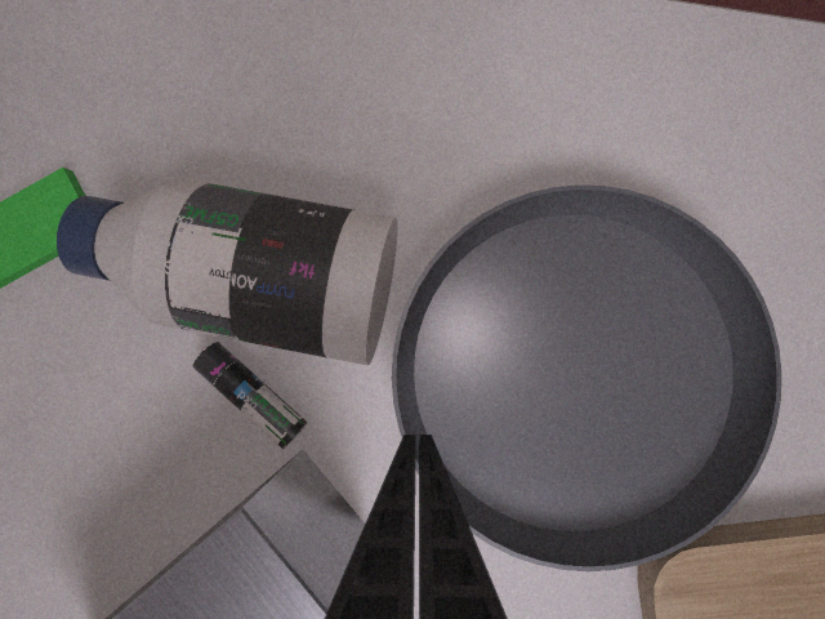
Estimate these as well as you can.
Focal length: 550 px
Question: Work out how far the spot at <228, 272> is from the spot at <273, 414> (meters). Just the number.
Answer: 0.067

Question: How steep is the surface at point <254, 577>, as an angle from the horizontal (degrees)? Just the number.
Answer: 0

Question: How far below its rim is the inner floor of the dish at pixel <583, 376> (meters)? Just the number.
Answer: 0.018

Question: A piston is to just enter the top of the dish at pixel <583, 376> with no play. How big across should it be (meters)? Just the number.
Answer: 0.139

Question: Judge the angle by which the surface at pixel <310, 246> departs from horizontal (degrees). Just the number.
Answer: 19

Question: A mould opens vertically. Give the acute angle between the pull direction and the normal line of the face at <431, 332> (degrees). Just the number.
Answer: 0

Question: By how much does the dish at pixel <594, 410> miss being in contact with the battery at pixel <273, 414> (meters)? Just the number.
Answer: 0.040

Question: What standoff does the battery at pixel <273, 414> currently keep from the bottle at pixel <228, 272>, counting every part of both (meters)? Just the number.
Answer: 0.009

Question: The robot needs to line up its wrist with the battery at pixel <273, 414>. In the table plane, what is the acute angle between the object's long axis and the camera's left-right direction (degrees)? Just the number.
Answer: 41

